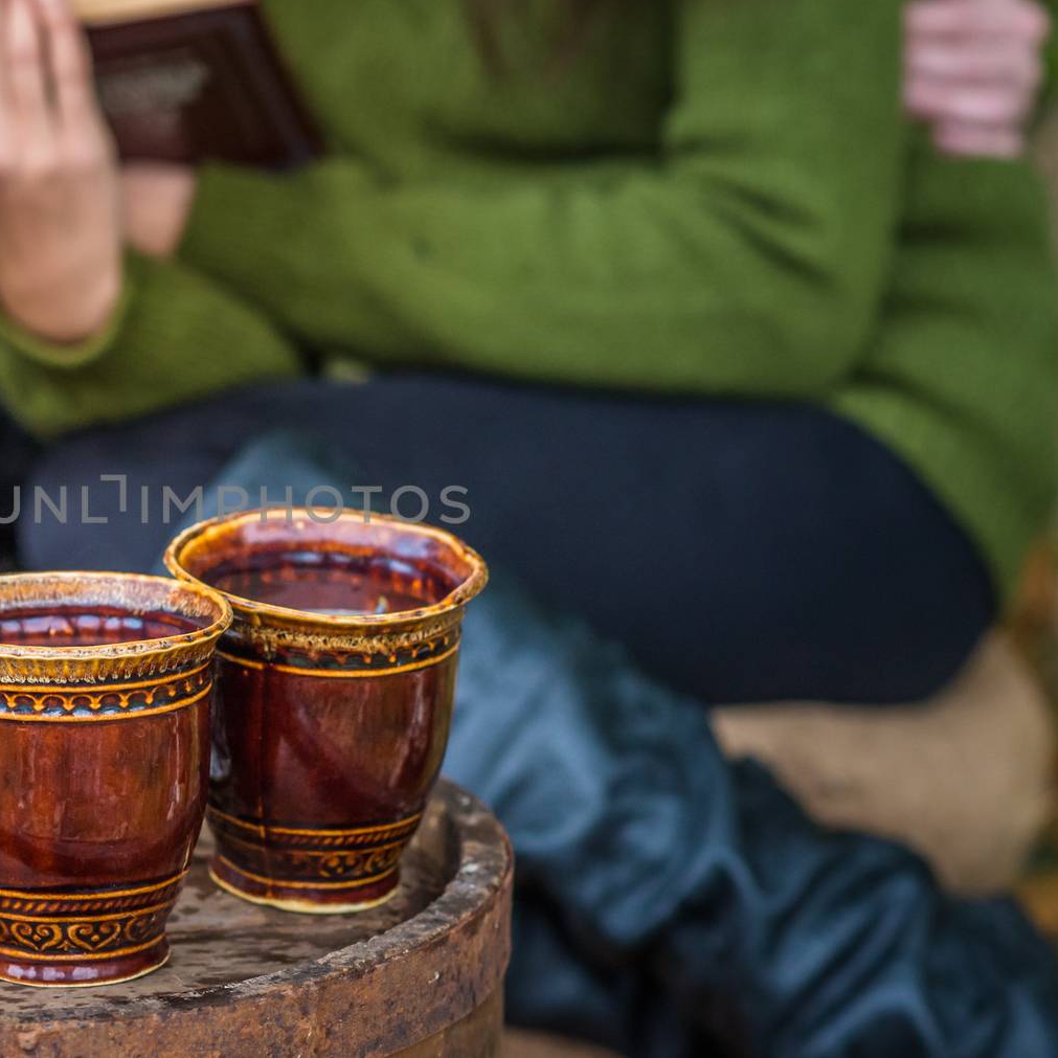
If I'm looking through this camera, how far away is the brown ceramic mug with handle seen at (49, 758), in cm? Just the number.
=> 63.9
